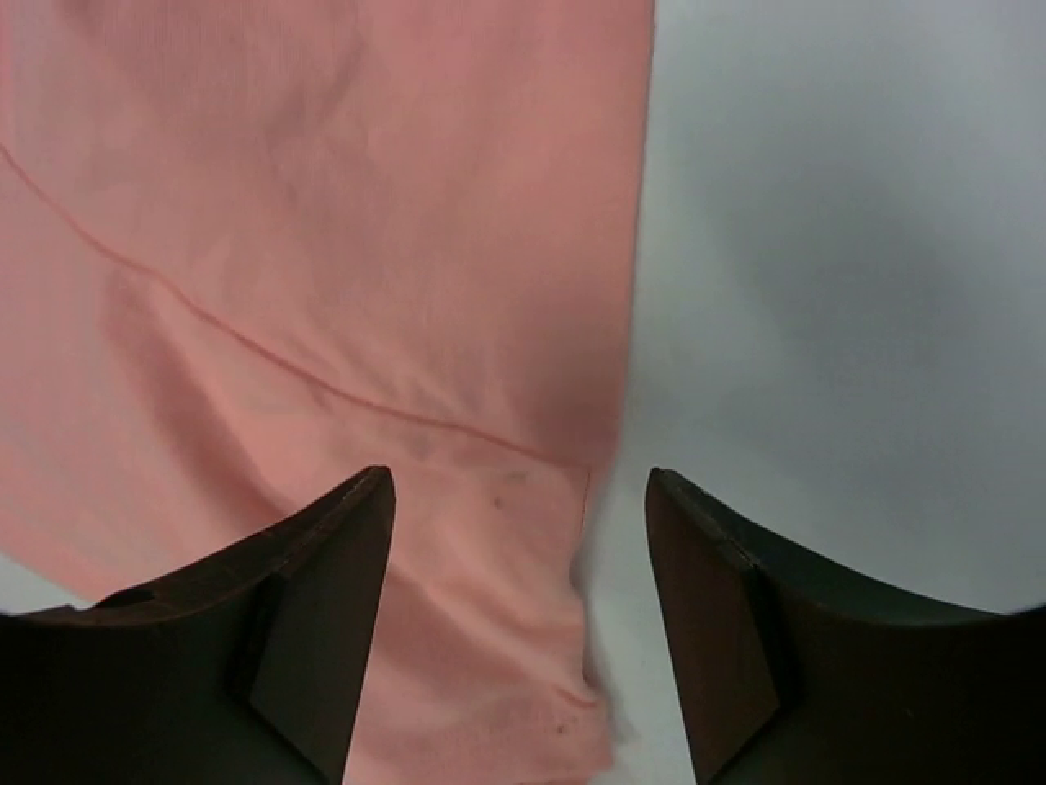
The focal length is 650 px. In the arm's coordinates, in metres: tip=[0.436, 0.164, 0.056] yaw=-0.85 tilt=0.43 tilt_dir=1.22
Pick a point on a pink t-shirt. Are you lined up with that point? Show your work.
Pink t-shirt: pixel (327, 295)
Spot straight below the gripper: (551, 393)
Offset right in the image ≈ -0.067 m
Offset up in the image ≈ 0.025 m
Image right, in the arm's axes = (cos(yaw), sin(yaw)) = (cos(-0.85), sin(-0.85)) = (0.660, -0.751)
Image up, in the arm's axes = (-sin(yaw), cos(yaw)) = (0.751, 0.660)
Move = offset right * image right + offset up * image up = -0.067 * (0.660, -0.751) + 0.025 * (0.751, 0.660) = (-0.025, 0.067) m
Goal = tip + move = (0.436, 0.164) + (-0.025, 0.067) = (0.411, 0.231) m
Length of the move = sqrt((-0.025)^2 + 0.067^2) = 0.072 m
Lined up (within 0.02 m)? 0.072 >= 0.02, so no
